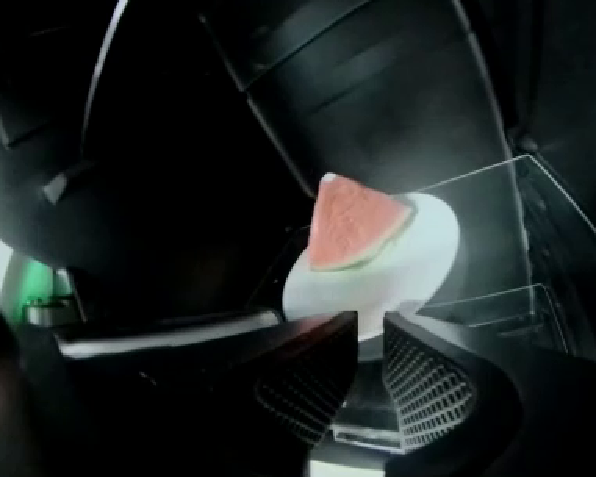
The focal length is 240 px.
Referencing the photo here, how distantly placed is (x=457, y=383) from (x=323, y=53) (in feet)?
0.964

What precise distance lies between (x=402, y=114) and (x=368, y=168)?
8.3cm

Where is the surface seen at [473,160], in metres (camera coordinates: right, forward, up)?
(0.194, 0.206, 0.086)

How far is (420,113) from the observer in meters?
0.206

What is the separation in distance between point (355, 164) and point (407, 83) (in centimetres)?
12.2

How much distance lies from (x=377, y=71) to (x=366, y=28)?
46 millimetres

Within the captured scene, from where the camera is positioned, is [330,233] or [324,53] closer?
[330,233]

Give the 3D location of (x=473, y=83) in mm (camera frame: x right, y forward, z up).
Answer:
(165, 157, 153)

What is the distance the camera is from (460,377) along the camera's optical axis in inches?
2.26

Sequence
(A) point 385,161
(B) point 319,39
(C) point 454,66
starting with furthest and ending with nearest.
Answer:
1. (A) point 385,161
2. (B) point 319,39
3. (C) point 454,66

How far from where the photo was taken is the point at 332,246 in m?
0.163

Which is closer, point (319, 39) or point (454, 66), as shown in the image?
point (454, 66)

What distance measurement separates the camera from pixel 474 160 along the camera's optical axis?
0.672ft

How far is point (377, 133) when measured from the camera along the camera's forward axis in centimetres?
24.7

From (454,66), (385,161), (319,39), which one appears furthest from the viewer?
(385,161)

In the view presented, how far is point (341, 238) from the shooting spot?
0.161 metres

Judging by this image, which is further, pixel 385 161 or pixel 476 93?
pixel 385 161

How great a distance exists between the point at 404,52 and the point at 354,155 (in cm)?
13.8

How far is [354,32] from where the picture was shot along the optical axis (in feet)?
0.596

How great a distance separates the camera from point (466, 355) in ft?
0.192

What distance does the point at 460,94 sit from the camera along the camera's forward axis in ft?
0.560

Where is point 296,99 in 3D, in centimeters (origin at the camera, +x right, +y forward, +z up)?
(-1.0, 26.5, 16.8)

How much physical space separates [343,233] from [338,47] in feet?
0.661
